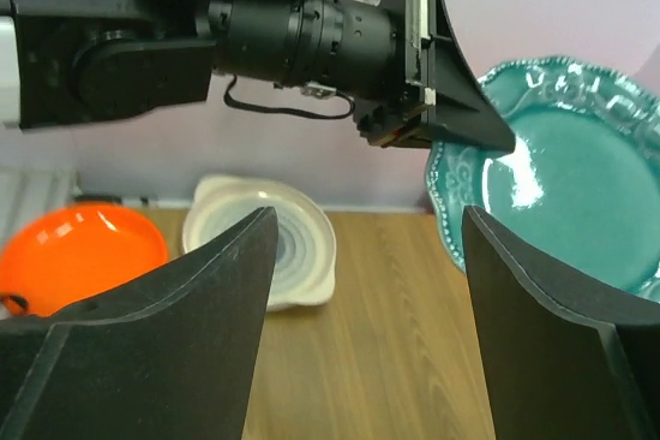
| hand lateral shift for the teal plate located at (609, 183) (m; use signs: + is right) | 0.16 |
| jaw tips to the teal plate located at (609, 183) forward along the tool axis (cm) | 11 |
